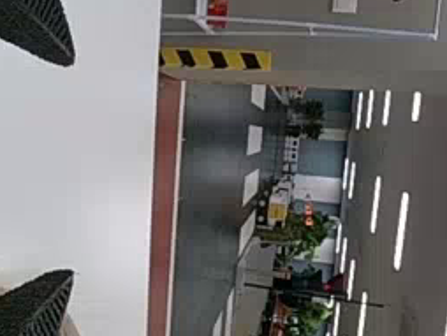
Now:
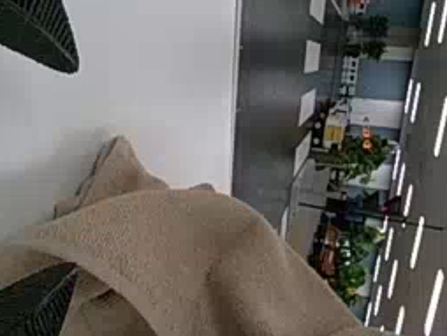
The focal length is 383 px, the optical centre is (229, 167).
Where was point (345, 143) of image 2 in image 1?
[289, 220]
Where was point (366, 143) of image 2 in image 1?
[309, 220]
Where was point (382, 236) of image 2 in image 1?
[330, 312]
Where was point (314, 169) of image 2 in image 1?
[259, 247]
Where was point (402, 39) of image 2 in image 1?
[336, 122]
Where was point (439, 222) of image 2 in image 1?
[379, 299]
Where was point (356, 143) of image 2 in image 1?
[299, 220]
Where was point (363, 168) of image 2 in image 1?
[306, 244]
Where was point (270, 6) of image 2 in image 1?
[212, 98]
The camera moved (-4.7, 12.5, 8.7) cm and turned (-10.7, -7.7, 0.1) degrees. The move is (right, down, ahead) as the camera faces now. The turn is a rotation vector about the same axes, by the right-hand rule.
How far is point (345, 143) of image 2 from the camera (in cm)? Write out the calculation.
Match in image 1: (289, 220)
Lens distortion: small
Without the rotation = (289, 220) rotated by (10.7, 7.7, -0.1) degrees = (343, 148)
Disparity in y = 148 - 143 = 5 px, too small to triangulate
Estimated depth: about 904.1 cm
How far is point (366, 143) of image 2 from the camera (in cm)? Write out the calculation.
Match in image 1: (309, 220)
Lens distortion: small
Without the rotation = (309, 220) rotated by (10.7, 7.7, -0.1) degrees = (364, 148)
Disparity in y = 148 - 143 = 5 px, too small to triangulate
Estimated depth: about 897.4 cm
